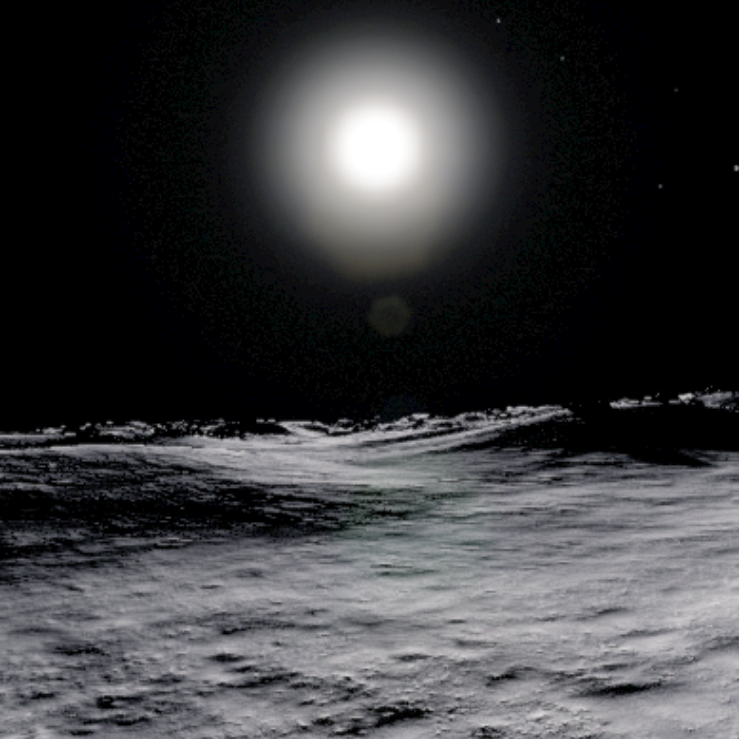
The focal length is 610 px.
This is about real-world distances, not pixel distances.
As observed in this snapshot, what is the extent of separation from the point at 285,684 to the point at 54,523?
13.5m

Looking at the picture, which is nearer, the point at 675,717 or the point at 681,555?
the point at 675,717

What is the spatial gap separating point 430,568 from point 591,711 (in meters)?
6.60

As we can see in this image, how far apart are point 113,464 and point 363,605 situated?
19.7m

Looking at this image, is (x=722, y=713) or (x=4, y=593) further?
(x=4, y=593)

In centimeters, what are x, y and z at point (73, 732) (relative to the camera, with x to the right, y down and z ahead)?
(-330, 410, 701)

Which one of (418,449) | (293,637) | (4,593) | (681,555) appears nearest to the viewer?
(293,637)

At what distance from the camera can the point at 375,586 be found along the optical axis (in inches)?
458

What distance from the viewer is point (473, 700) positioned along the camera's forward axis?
6776mm

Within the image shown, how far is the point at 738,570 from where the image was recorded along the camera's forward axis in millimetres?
10189

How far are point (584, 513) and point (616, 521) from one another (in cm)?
128

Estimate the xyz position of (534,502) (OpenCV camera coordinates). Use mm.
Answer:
(5267, 4279, 19013)

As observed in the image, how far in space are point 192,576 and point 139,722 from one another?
20.4ft

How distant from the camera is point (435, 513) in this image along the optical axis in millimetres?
18221

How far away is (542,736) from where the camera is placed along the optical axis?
5.75 meters

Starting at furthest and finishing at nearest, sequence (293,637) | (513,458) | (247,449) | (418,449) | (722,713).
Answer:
1. (247,449)
2. (418,449)
3. (513,458)
4. (293,637)
5. (722,713)

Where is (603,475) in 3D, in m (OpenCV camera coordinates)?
(9.10, 4.22, 23.17)

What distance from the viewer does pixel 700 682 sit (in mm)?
6169

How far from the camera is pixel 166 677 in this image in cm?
833

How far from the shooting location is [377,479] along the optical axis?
2480cm

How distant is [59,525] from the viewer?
1820 cm

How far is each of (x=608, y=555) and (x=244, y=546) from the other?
8.77m

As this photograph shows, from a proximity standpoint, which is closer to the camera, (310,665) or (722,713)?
(722,713)
